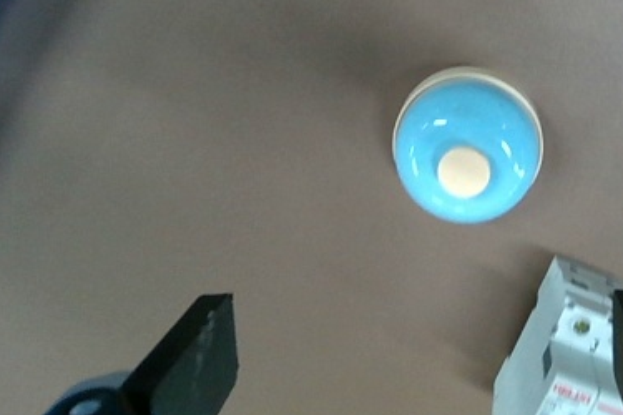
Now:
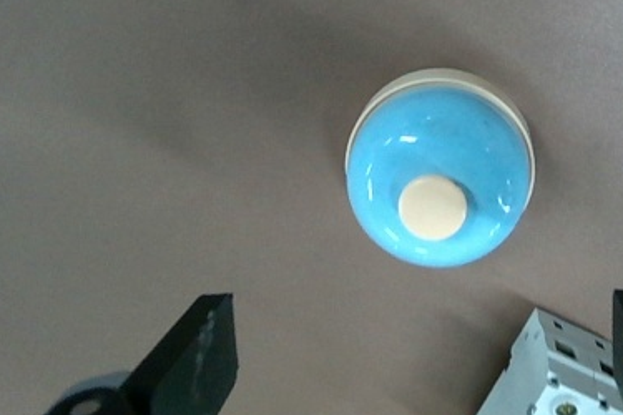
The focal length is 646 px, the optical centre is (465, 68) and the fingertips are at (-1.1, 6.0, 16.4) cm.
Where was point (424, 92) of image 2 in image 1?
[451, 85]
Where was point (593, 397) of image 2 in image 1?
[603, 317]
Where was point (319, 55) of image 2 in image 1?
[366, 62]
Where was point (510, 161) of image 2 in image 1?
[522, 135]
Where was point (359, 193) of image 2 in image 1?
[406, 167]
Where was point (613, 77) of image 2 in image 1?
[600, 62]
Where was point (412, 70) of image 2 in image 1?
[441, 69]
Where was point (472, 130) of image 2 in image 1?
[490, 112]
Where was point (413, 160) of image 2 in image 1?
[446, 137]
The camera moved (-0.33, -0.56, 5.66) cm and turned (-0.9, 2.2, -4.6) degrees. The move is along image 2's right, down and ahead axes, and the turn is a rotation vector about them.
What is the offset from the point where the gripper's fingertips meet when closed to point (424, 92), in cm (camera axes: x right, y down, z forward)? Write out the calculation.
In image 1: (451, 85)
Lens distortion: small
Without the rotation = (451, 85) rotated by (0.9, -2.2, 4.6) degrees = (425, 73)
Parallax in y = 73 - 92 = -19 px
Pixels from centre = 73 - 68 = 5 px
Depth = (focal length * move down - pixels from centre * move ahead) / parallax = (646 * (-0.56) - 5 * 5.66) / (-19) = (-361.76 - 28.3) / (-19) = -390.06 / (-19) = 20.5 cm
Right of the camera = (x - centre x) * depth / focal length = (424 - 465) * 20.5 / 646 = -1.3 cm
Down from the camera = (y - centre y) * depth / focal length = (92 - 68) * 20.5 / 646 = 0.8 cm
From the fingertips = (right, down, depth) - fingertips = (-1.3, 0.8, 20.5) - (-1.1, 6.0, 16.4) = (-0.2, -5.2, 4.1) cm
Between the fingers? no
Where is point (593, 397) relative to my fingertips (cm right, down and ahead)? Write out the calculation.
In image 1: (603, 317)
Lens distortion: small
Without the rotation = (603, 317) rotated by (0.9, -2.2, 4.6) degrees = (557, 313)
Parallax in y = 313 - 397 = -84 px
Pixels from centre = 313 - 68 = 245 px
Depth = (focal length * move down - pixels from centre * move ahead) / parallax = (646 * (-0.56) - 245 * 5.66) / (-84) = (-361.76 - 1386.7) / (-84) = -1748.46 / (-84) = 20.8 cm
Right of the camera = (x - centre x) * depth / focal length = (593 - 465) * 20.8 / 646 = 4.1 cm
Down from the camera = (y - centre y) * depth / focal length = (397 - 68) * 20.8 / 646 = 10.6 cm
From the fingertips = (right, down, depth) - fingertips = (4.1, 10.6, 20.8) - (-1.1, 6.0, 16.4) = (5.2, 4.6, 4.4) cm
Between the fingers? no
